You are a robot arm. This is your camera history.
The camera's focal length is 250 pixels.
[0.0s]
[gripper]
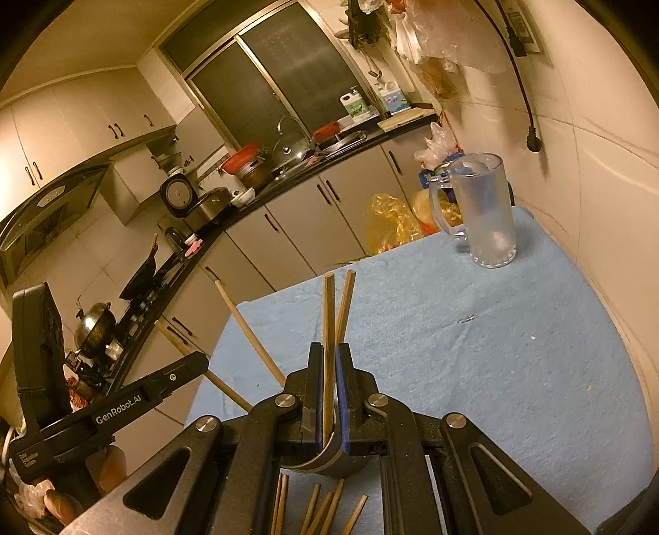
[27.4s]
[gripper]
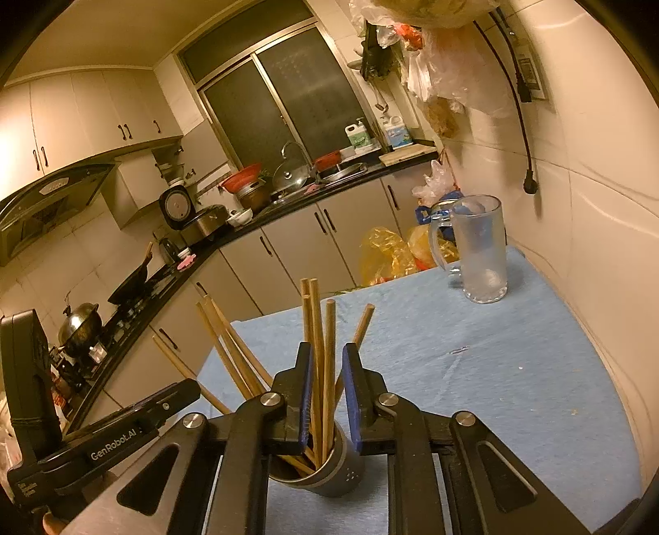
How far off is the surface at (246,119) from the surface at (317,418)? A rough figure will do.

2.1m.

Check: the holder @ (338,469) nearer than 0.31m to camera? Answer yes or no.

Yes.

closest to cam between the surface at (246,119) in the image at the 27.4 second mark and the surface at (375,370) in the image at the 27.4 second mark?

The surface at (375,370) in the image at the 27.4 second mark.

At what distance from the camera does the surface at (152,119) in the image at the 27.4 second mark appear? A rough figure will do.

1.3m.

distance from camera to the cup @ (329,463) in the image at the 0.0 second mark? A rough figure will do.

0.2m.

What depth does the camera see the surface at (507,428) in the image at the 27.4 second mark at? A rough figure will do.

0.2m.

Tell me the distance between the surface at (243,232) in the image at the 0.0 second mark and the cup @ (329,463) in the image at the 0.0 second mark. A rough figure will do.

1.5m.

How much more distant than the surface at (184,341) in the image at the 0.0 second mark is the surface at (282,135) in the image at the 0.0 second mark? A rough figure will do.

0.6m.

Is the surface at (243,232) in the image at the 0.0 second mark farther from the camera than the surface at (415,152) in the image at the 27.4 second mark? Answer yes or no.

Yes.

